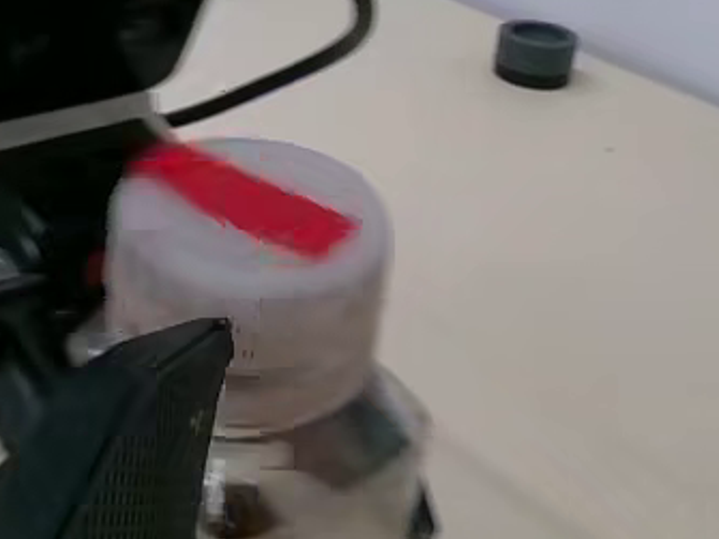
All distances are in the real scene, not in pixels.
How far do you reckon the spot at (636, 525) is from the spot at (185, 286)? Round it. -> 25 cm.
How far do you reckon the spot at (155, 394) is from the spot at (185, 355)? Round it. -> 1 cm.
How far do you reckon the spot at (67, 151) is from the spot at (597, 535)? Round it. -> 23 cm.
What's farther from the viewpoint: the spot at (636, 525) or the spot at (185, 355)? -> The spot at (636, 525).
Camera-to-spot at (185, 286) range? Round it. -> 13 cm.
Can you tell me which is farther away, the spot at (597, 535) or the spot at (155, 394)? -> The spot at (597, 535).
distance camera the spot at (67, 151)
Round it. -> 19 cm.
